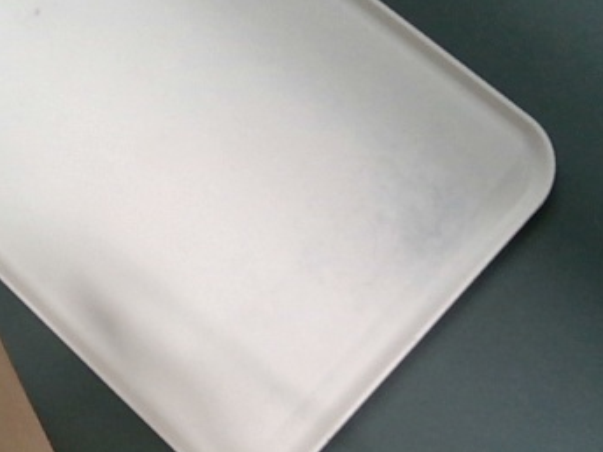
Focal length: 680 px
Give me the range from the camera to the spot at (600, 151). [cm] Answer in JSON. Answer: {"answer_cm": 39.5}
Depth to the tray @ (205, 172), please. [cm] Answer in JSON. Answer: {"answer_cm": 40.6}
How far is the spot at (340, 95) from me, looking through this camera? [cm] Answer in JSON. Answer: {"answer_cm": 40.7}
